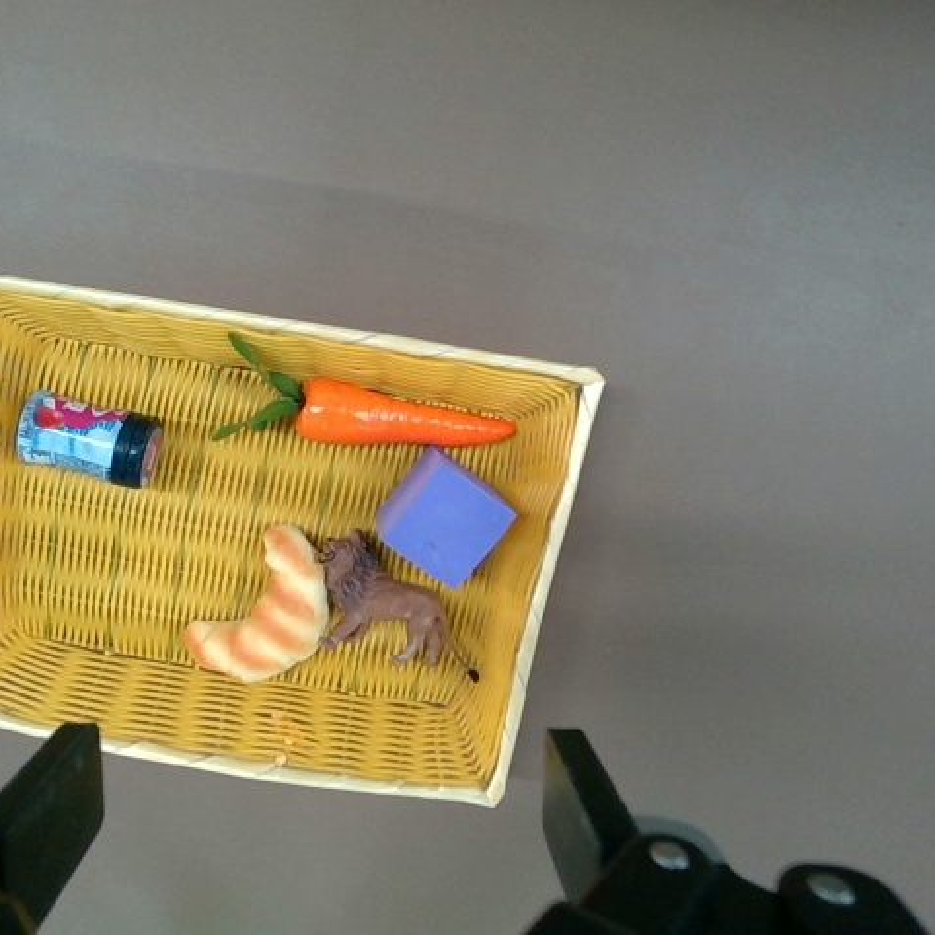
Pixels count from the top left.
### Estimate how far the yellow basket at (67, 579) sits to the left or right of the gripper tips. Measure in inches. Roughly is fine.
Looks like 8 in left.

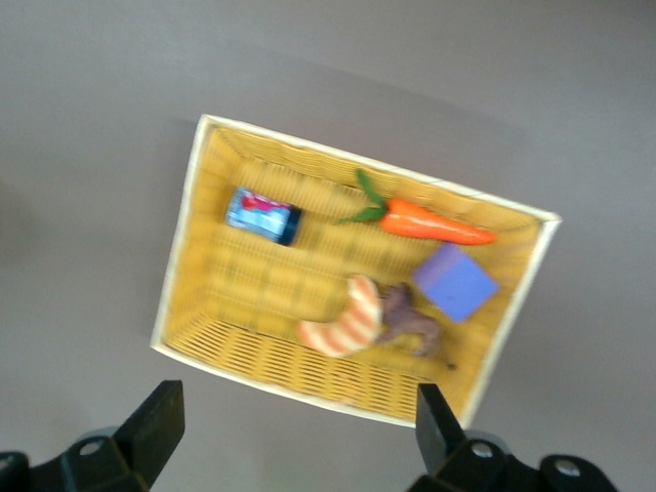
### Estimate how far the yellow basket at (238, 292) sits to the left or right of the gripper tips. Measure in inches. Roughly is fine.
Looks like 4 in left.

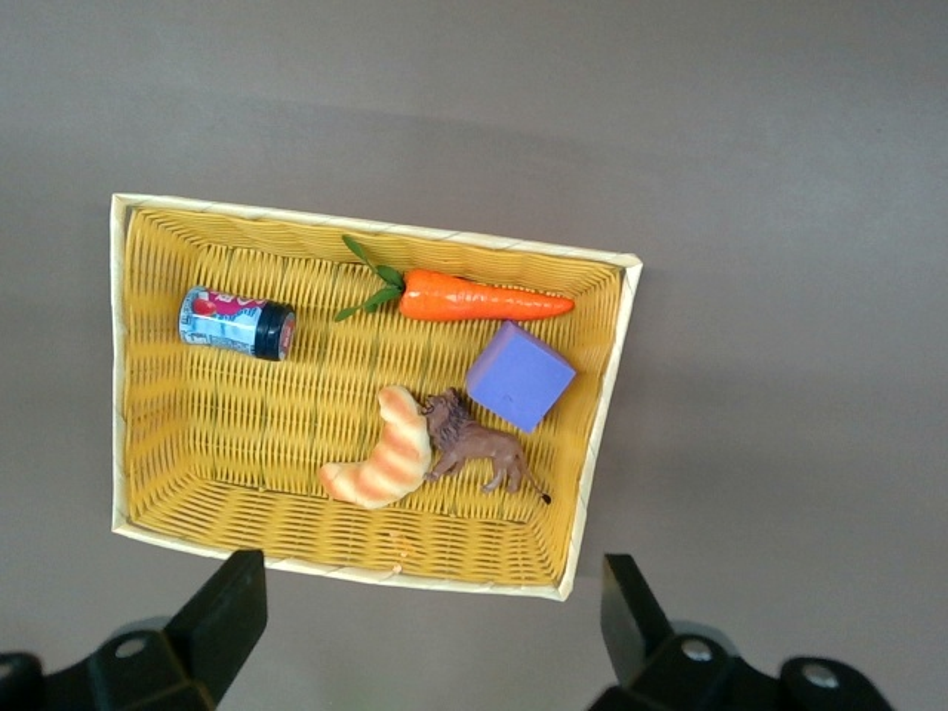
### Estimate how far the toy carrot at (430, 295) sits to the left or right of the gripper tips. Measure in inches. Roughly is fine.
Looks like 1 in left.

